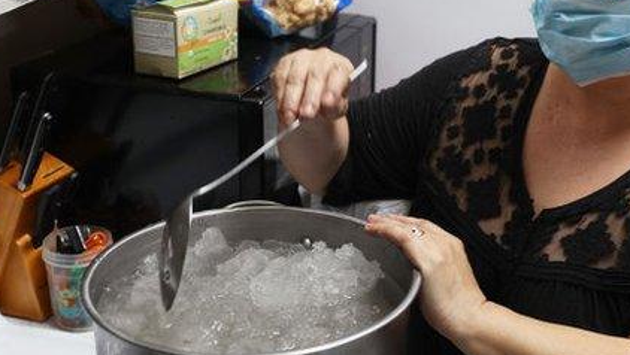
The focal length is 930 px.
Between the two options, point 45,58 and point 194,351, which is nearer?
point 194,351

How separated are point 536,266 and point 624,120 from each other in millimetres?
203

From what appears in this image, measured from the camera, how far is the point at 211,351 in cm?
82

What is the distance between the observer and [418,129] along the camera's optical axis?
127cm

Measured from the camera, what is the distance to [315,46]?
1593 millimetres

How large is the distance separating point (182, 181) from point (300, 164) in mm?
186

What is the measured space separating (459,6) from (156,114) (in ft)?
2.57

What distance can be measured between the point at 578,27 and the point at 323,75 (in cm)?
32

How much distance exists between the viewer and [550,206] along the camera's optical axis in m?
1.08

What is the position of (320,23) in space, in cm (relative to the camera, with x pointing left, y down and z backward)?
(-1, -27, -169)

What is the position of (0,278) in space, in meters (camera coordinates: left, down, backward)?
(0.43, 0.14, -1.31)

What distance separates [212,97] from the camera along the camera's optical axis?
1.32 metres

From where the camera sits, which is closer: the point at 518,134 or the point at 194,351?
the point at 194,351

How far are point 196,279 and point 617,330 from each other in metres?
0.46

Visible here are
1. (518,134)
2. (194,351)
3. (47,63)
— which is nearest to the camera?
(194,351)

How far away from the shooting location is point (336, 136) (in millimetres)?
1291

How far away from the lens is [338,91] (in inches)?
46.9

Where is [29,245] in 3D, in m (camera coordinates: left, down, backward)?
(0.39, 0.09, -1.31)

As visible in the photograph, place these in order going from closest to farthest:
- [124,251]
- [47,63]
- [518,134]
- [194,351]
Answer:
[194,351] → [124,251] → [518,134] → [47,63]

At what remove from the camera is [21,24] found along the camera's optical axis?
4.94 ft

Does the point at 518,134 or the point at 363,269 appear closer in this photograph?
the point at 363,269

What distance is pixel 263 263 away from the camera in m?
0.95

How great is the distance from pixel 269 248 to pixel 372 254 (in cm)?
12
